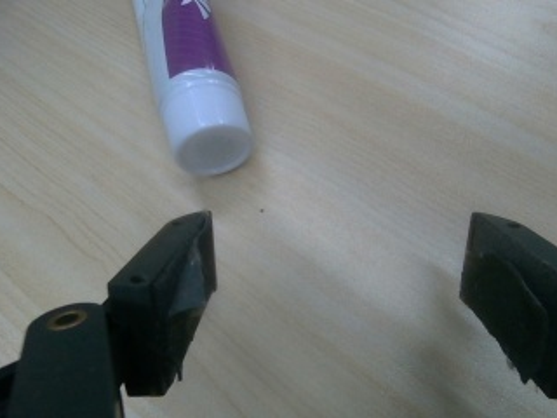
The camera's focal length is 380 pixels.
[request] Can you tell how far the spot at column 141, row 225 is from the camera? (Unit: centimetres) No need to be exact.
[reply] 14 cm
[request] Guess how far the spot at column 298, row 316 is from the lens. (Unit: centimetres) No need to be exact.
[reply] 12 cm
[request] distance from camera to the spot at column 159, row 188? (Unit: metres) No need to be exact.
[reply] 0.15 m
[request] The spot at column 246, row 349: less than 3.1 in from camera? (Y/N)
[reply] N
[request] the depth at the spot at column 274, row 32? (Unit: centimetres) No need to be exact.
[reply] 17 cm
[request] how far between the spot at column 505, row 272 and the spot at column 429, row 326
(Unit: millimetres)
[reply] 45 mm
